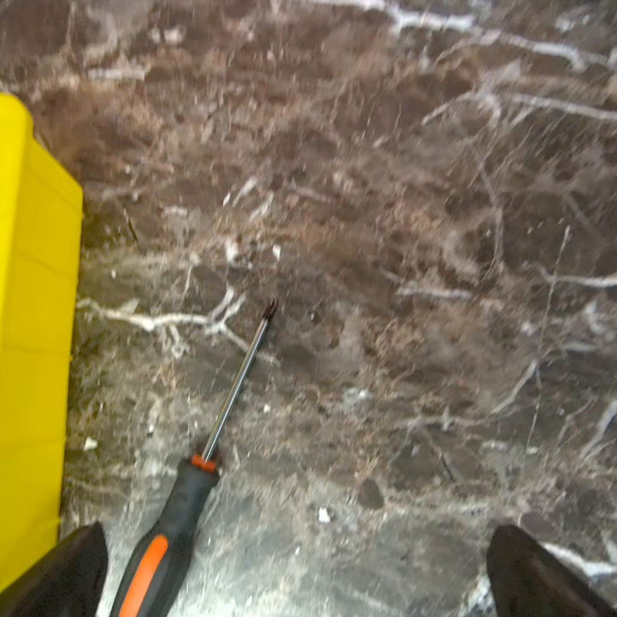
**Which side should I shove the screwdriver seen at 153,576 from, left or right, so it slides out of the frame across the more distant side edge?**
left

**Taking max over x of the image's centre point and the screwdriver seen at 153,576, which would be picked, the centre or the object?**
the centre

